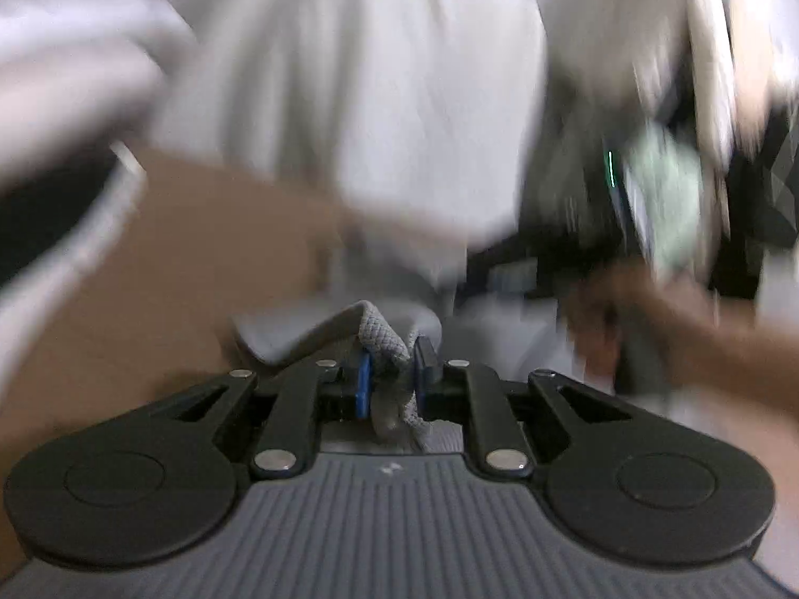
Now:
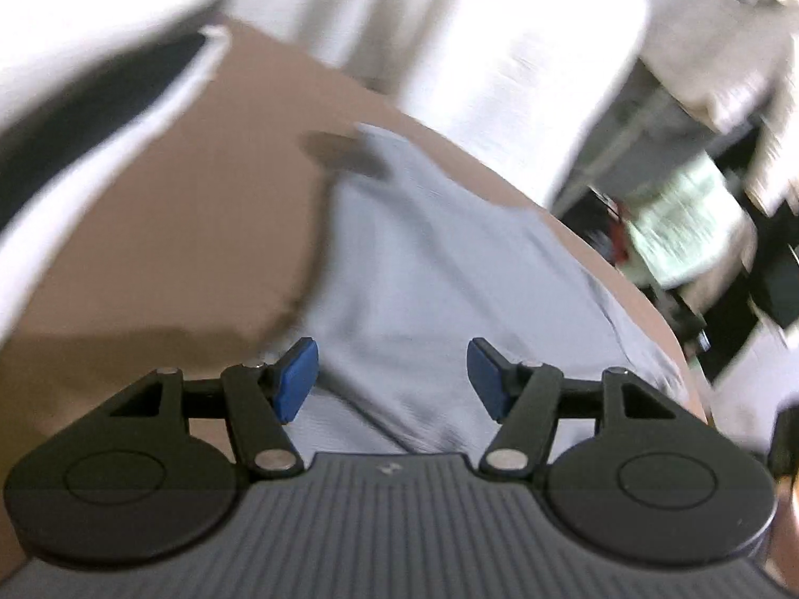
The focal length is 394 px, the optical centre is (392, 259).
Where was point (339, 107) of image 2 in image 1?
[276, 210]
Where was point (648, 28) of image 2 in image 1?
[547, 34]
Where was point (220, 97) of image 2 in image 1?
[160, 228]
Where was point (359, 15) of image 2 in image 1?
[275, 118]
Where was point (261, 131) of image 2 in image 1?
[205, 251]
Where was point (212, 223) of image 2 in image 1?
[175, 345]
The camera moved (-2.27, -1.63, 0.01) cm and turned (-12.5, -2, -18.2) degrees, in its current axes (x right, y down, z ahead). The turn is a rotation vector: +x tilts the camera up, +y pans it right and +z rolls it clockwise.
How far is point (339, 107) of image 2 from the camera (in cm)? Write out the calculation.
Match in image 1: (276, 210)
Lens distortion: too large to triangulate
Depth by eye ≈ 46.7 cm
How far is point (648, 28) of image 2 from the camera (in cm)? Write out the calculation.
Match in image 1: (547, 34)
Lens distortion: too large to triangulate
Depth by eye ≈ 83.7 cm
